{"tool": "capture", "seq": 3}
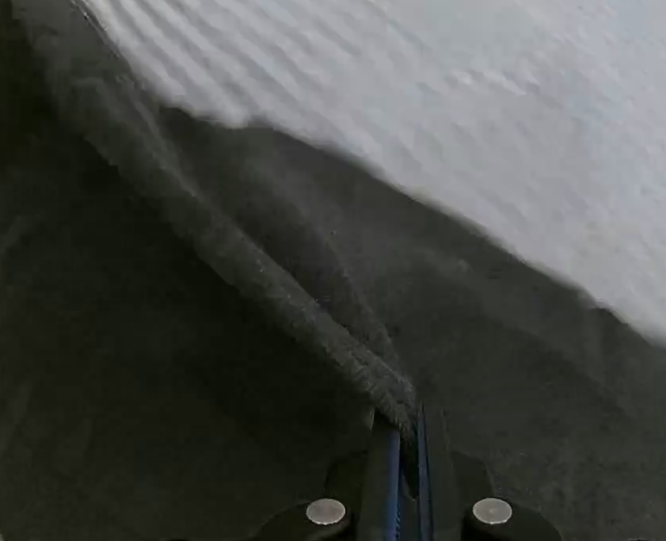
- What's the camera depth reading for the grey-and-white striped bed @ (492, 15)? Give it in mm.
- About 285 mm from the camera.
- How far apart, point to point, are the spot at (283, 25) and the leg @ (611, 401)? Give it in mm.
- About 289 mm.
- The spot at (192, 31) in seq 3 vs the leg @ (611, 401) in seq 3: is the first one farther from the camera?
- yes
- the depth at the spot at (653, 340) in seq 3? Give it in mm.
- Looks like 208 mm.
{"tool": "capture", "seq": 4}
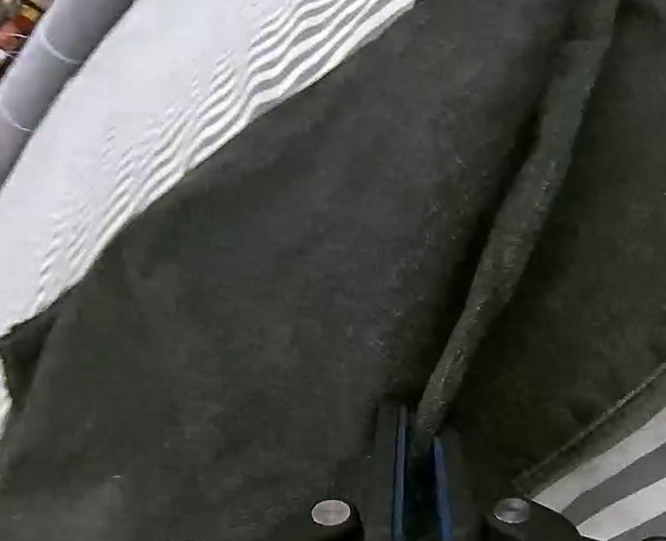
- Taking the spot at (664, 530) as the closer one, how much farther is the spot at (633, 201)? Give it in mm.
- 27 mm, approximately.
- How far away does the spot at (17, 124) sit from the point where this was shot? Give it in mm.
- It's about 910 mm away.
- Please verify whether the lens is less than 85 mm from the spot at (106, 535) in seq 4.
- no
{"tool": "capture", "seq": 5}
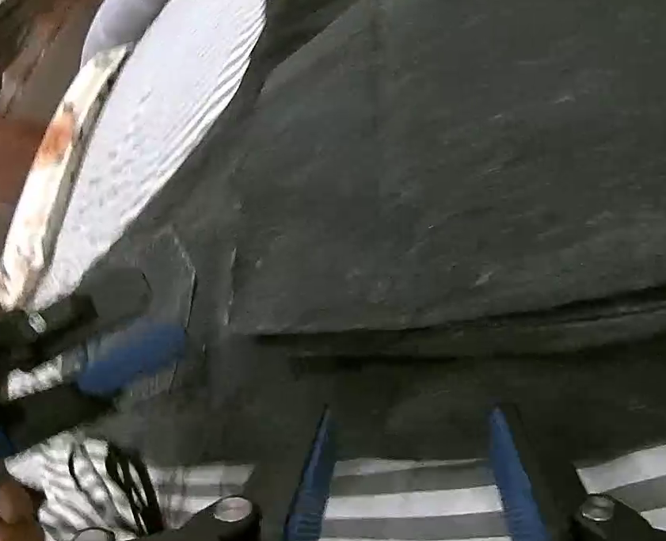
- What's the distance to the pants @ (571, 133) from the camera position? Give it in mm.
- The pants @ (571, 133) sits about 116 mm away.
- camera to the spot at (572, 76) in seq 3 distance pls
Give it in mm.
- Around 265 mm.
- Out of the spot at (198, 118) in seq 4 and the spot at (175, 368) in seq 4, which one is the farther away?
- The spot at (198, 118) in seq 4 is more distant.
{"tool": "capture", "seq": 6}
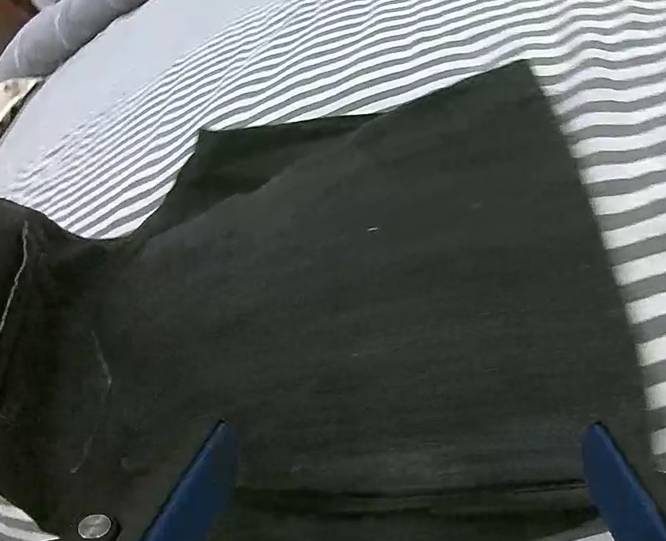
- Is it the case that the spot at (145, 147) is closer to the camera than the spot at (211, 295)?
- no
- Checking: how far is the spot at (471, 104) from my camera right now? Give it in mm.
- Its depth is about 253 mm.
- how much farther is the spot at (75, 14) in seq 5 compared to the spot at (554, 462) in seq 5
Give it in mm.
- About 1524 mm further away.
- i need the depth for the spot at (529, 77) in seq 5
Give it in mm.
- Close to 131 mm.
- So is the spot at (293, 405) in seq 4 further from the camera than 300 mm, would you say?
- no
